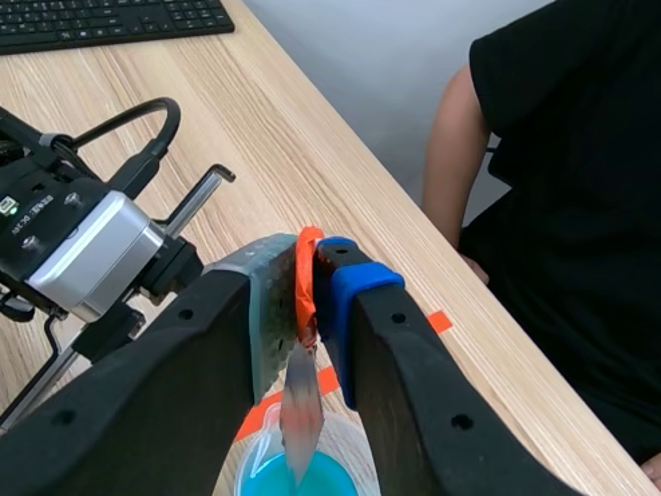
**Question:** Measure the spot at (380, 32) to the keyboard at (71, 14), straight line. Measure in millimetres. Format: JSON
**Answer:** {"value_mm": 437}

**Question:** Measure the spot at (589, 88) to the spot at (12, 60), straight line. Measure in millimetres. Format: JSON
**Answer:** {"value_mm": 659}

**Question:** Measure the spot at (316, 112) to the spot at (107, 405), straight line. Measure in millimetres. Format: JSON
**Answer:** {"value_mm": 618}

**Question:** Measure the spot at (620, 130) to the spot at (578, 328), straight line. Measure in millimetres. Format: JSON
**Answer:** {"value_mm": 243}

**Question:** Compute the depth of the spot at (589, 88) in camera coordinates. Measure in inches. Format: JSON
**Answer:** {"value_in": 23.0}

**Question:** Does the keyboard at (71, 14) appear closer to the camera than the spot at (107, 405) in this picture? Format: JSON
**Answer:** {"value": false}

